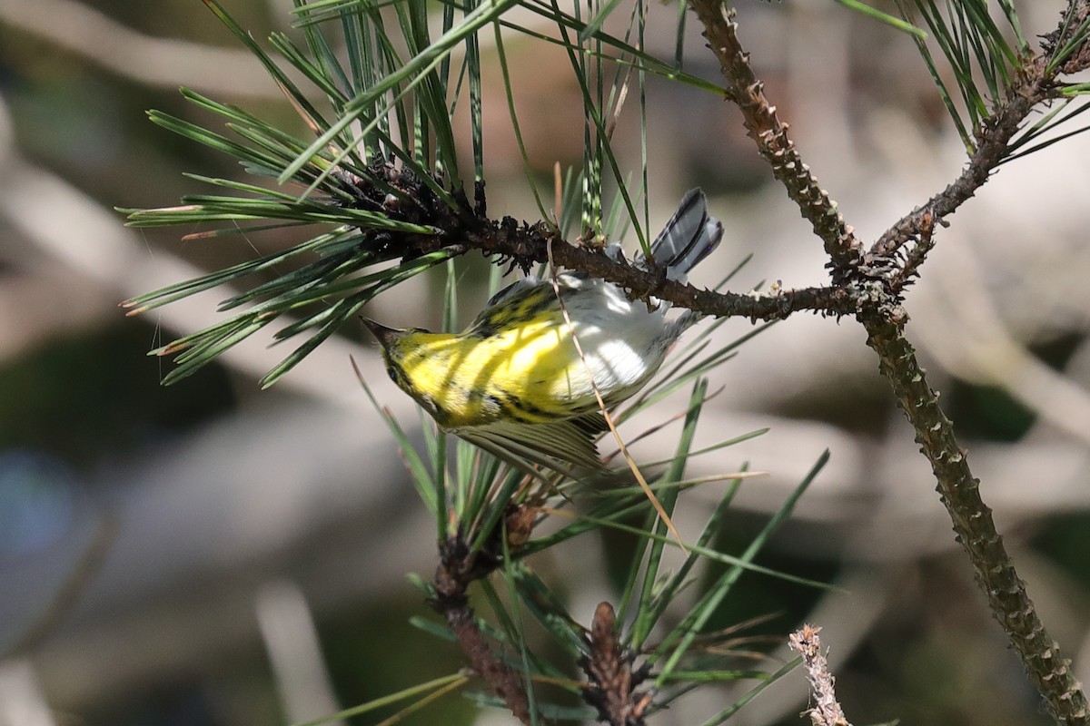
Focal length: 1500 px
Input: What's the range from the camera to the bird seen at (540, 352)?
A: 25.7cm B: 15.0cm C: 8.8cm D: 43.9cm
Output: D
